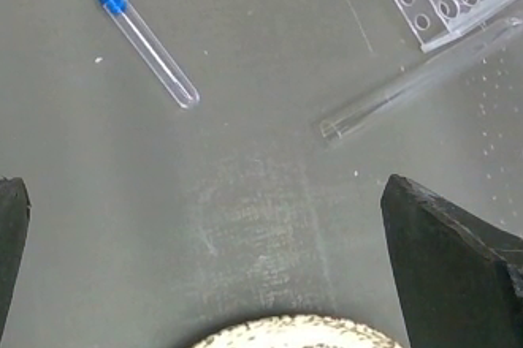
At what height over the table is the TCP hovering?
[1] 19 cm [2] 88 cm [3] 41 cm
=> [1] 19 cm
